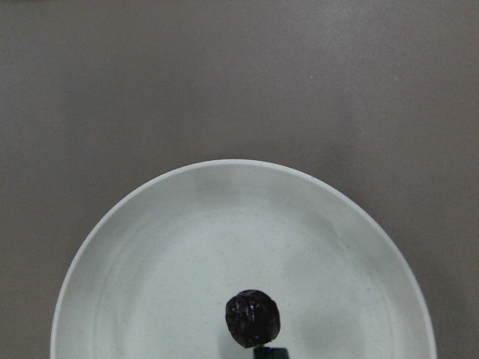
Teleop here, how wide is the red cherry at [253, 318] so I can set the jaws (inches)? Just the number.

1.0

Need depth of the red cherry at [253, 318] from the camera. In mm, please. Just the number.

160

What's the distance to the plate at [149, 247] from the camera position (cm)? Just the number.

20.8

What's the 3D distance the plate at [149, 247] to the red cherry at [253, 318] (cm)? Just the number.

8.1

